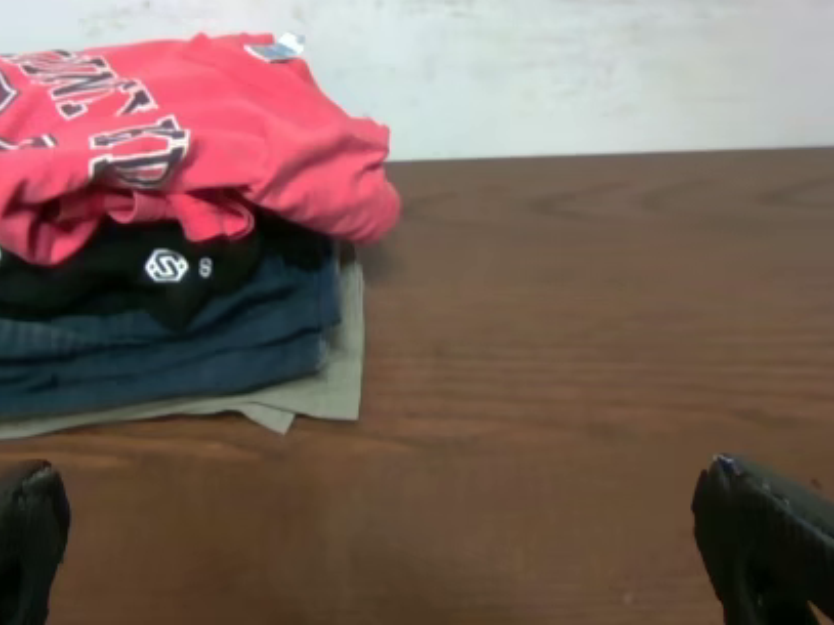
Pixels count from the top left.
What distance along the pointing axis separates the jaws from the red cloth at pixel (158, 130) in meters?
0.232
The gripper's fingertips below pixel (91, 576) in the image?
no
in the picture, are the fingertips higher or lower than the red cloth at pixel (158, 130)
lower
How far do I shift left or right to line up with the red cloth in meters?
0.104 to the left
